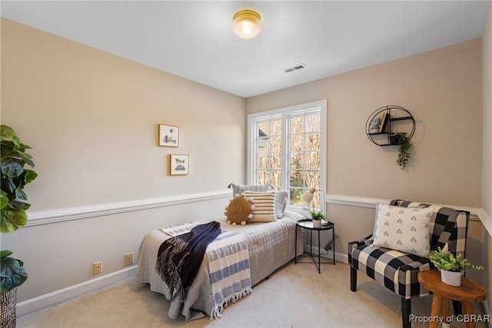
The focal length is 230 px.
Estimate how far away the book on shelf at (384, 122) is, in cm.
259.8
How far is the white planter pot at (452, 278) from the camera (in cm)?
154.0
